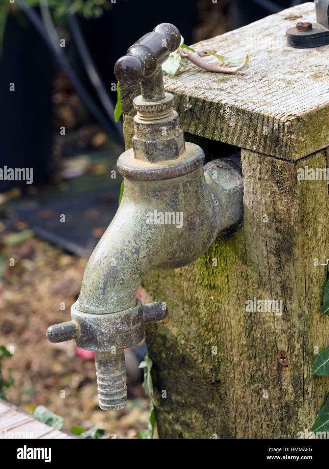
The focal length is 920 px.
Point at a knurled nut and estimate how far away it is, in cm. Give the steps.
Position in the image: (153, 104)
Edge pixels: (133, 106), (173, 102)
Span in pixels = sqrt((173 - 133)**2 + (106 - 102)**2) = 40 px
True span ~ 1.8 cm
Distance from the camera = focal length * true span / span in pixels = 920 * 1.8 / 40 = 41.4 cm
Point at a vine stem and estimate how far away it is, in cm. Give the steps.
Position in the image: (211, 65)
Edge pixels: (180, 54), (243, 67)
Span in pixels = sqrt((243 - 180)**2 + (67 - 54)**2) = 64 px
True span ~ 3.4 cm
Distance from the camera = focal length * true span / span in pixels = 920 * 3.4 / 64 = 48.9 cm
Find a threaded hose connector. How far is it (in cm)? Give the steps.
Position in the image: (111, 380)
Edge pixels: (109, 352), (113, 410)
Span in pixels = sqrt((113 - 109)**2 + (410 - 352)**2) = 58 px
True span ~ 2.8 cm
Distance from the camera = focal length * true span / span in pixels = 920 * 2.8 / 58 = 44.4 cm
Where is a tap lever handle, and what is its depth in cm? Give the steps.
Position in the image: (147, 54)
Edge pixels: (118, 80), (176, 28)
Span in pixels = sqrt((176 - 118)**2 + (80 - 28)**2) = 78 px
True span ~ 3.5 cm
Distance from the camera = focal length * true span / span in pixels = 920 * 3.5 / 78 = 41.3 cm
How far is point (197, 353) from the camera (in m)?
0.526
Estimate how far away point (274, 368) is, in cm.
48.3
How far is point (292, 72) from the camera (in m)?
0.472
